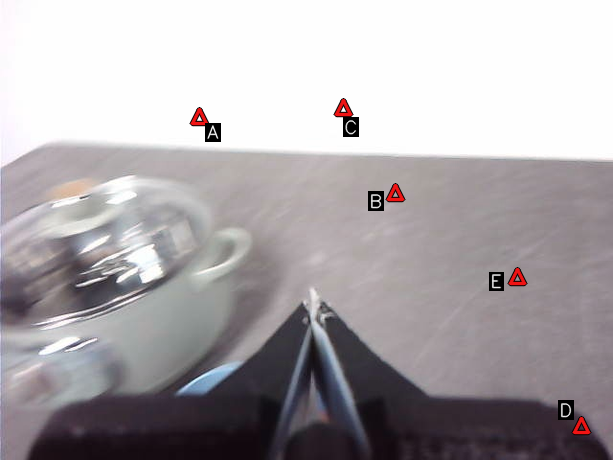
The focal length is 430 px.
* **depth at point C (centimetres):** 80.6
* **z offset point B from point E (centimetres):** 17.9
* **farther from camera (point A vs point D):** point A
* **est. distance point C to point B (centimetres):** 20.8
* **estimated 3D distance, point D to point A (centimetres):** 92.0
